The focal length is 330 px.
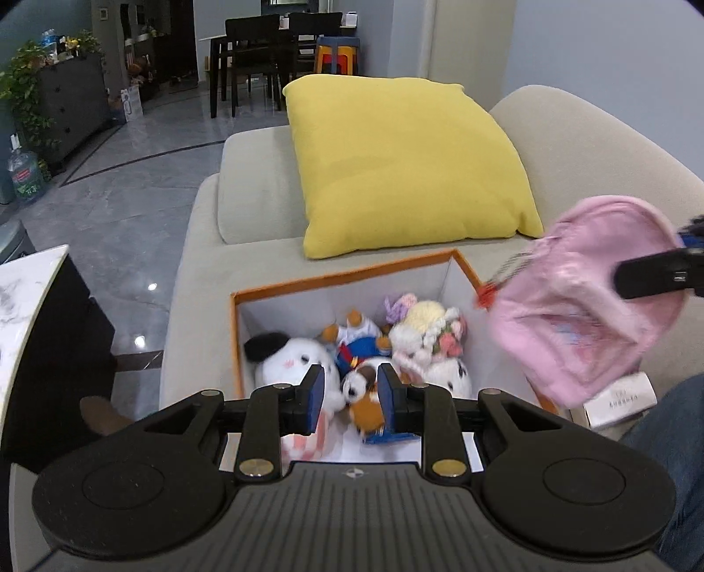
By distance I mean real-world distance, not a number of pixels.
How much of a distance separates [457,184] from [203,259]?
0.39 metres

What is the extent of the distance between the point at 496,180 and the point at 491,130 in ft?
0.32

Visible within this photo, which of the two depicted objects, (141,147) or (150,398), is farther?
(141,147)

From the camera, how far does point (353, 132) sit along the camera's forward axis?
1.392 ft

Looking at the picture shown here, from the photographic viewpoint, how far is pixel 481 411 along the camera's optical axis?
0.09 m

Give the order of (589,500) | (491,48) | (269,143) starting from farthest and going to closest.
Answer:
(491,48) → (269,143) → (589,500)

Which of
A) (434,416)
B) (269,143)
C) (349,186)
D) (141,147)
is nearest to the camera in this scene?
(434,416)

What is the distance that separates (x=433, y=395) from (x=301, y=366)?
17.6 cm

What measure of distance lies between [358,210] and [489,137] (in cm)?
25.9

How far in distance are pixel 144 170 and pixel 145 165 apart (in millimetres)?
75

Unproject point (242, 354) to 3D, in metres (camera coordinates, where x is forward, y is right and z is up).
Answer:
(0.242, -0.086, -0.048)

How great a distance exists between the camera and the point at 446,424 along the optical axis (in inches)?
3.04

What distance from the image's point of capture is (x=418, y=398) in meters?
0.10

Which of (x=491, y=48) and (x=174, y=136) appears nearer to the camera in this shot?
(x=491, y=48)

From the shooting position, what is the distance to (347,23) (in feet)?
4.70

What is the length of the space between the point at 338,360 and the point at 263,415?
222 mm

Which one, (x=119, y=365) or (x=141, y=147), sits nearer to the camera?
(x=119, y=365)

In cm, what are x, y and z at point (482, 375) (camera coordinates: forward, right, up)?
(27.1, 11.6, -7.3)

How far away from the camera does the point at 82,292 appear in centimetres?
51.2

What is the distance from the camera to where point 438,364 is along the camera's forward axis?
0.28 metres

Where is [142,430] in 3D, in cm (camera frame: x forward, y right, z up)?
(6.5, -5.3, -3.5)

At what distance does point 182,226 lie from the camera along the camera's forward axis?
1.01 m

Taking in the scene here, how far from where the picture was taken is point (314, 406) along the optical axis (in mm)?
103
